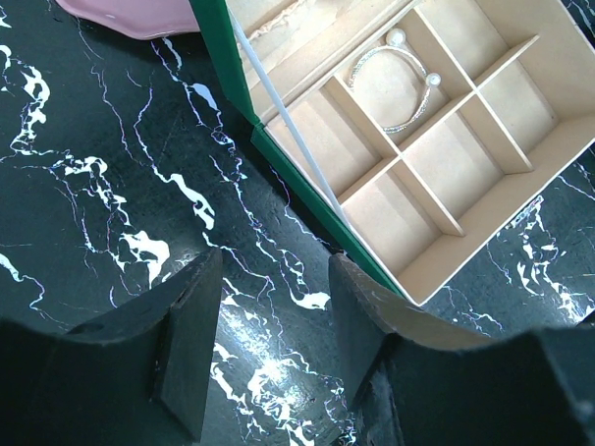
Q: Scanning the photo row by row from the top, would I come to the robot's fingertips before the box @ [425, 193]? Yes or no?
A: No
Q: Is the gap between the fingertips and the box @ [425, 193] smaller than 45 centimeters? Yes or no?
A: Yes
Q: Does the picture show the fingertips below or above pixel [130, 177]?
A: Below
